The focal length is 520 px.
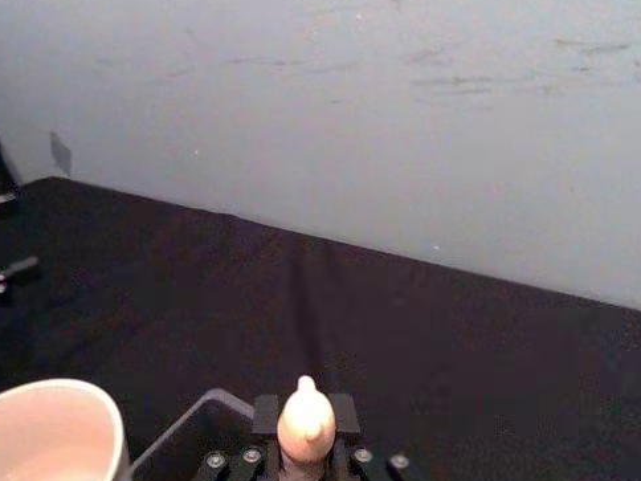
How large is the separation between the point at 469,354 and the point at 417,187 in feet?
0.48

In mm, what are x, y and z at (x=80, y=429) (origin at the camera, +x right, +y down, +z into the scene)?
(-146, 115, 303)

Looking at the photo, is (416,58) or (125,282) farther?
(125,282)

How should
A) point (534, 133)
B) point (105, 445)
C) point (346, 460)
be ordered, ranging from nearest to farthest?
point (346, 460), point (105, 445), point (534, 133)

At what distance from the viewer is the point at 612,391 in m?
0.33

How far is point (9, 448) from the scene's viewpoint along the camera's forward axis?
11.82 inches

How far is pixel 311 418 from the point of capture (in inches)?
5.38

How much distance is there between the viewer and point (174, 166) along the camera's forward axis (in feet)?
2.06

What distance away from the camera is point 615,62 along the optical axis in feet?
1.04

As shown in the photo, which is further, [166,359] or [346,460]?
[166,359]

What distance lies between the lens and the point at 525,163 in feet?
1.25

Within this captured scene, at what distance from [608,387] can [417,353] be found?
4.58 inches

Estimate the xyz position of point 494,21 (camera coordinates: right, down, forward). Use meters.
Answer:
(0.111, -0.140, 0.342)

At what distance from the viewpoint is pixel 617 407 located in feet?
1.04

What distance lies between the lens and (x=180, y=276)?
1.669 feet

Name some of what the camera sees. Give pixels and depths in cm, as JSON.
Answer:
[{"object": "holder", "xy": [174, 447], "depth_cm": 19.5}, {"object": "spoon", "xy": [305, 408], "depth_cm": 13.8}, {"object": "cup", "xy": [58, 422], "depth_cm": 30.5}]

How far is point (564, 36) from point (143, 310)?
391 mm

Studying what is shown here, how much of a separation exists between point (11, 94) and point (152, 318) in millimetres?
548
